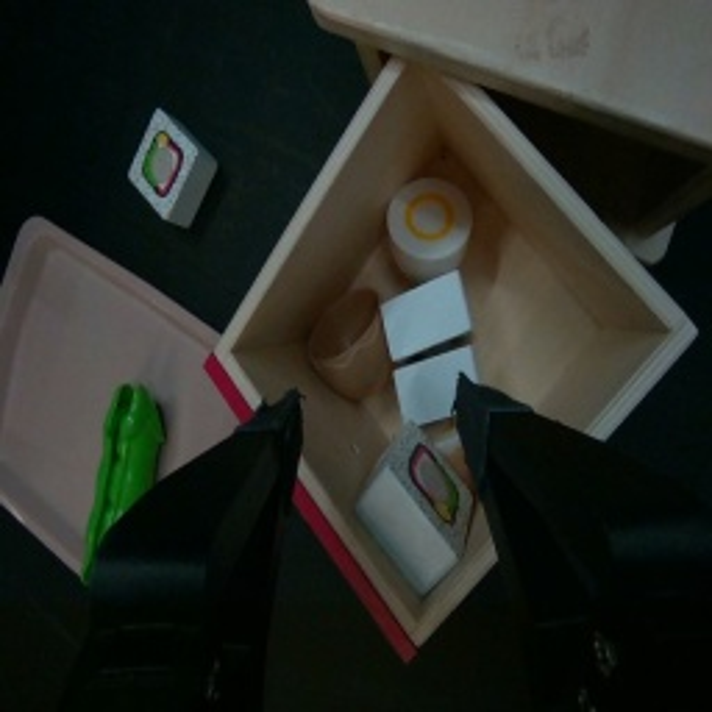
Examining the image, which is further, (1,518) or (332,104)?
(1,518)

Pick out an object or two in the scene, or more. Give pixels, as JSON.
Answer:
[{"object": "open wooden drawer", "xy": [599, 362]}]

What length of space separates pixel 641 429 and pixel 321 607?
0.602 feet

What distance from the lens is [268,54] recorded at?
26.4 centimetres

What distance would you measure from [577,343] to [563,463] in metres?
0.14

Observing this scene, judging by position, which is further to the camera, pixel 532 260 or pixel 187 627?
pixel 532 260

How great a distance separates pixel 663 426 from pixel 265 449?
0.20 m

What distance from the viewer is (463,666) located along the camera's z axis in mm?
229

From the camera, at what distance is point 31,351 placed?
306 millimetres

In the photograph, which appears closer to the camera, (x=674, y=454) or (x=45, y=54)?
(x=674, y=454)

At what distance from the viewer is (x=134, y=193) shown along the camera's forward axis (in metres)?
0.29

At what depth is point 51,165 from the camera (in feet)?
1.01

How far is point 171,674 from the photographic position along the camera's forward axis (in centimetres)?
6.6

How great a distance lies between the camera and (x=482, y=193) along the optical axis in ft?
0.75

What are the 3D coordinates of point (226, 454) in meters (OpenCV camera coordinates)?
(-0.030, 0.017, 0.101)

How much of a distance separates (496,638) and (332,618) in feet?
0.29

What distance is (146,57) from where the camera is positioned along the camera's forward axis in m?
0.29

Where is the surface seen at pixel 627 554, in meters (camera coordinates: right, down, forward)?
(0.044, 0.025, 0.071)
